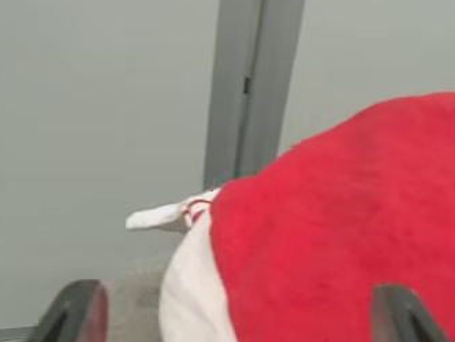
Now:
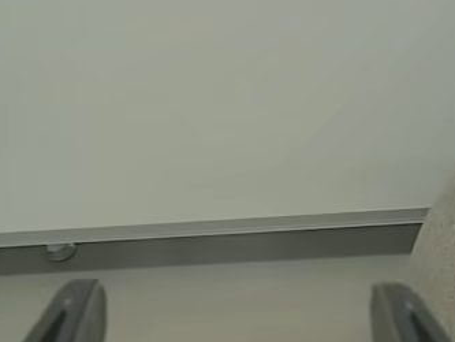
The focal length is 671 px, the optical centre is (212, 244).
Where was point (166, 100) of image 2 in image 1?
out of view
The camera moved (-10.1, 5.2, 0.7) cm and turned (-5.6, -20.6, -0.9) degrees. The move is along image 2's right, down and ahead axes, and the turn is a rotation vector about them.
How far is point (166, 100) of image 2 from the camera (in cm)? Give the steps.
In image 1: out of view, so can't triangulate
Depth by eye ~ 66.1 cm
